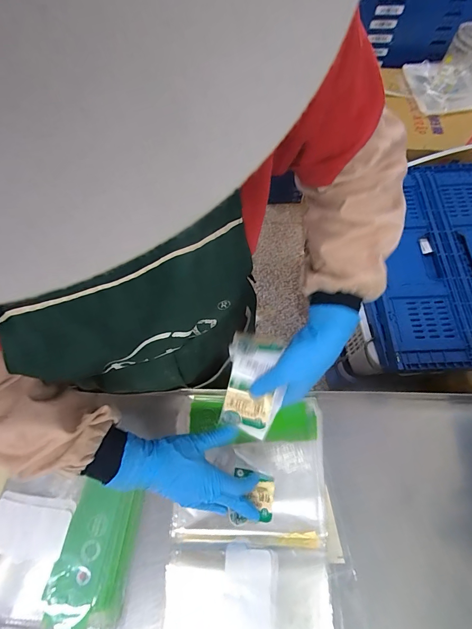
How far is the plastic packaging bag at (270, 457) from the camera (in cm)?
49.4
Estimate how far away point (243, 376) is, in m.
0.430
